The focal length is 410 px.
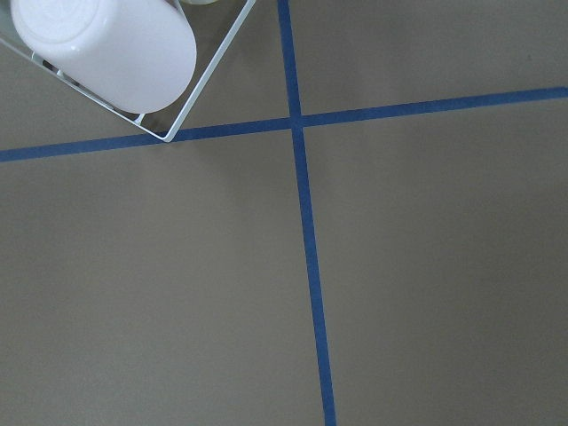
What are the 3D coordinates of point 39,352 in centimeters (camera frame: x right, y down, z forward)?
(-21.3, 12.0, 35.8)

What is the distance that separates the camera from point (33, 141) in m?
0.357

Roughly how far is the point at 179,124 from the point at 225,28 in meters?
0.091

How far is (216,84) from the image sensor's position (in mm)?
356

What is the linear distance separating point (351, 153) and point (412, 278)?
0.119 m

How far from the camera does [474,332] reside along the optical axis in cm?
35.5

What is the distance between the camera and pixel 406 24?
35.3 cm

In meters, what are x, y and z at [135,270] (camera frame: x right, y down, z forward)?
(-0.129, 0.047, 0.357)

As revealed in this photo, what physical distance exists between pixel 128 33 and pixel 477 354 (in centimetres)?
35.6

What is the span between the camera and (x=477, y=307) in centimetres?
35.5

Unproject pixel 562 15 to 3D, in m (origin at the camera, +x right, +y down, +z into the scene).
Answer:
(0.239, -0.172, 0.352)

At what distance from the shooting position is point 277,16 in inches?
13.96

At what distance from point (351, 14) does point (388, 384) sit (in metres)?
0.320

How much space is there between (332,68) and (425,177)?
123 mm

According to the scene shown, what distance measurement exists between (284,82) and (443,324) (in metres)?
0.249

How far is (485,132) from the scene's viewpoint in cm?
35.3

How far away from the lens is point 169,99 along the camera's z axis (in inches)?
10.50

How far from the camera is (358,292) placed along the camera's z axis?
356mm
